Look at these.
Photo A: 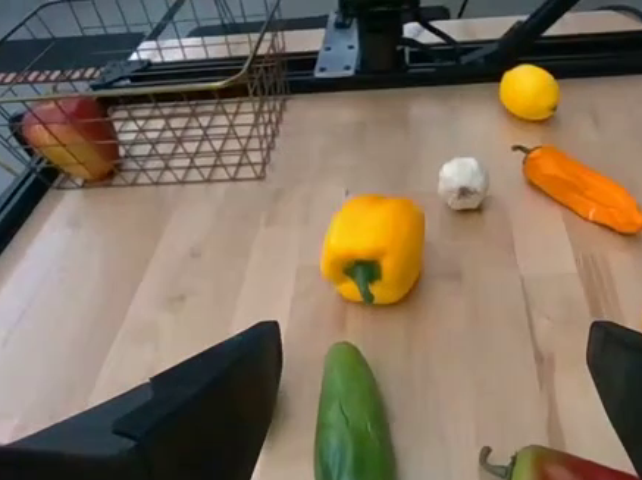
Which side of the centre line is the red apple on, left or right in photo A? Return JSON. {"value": "left"}
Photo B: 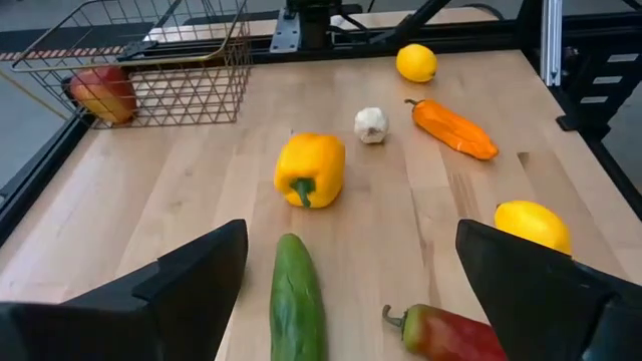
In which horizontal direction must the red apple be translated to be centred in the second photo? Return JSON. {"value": "right"}
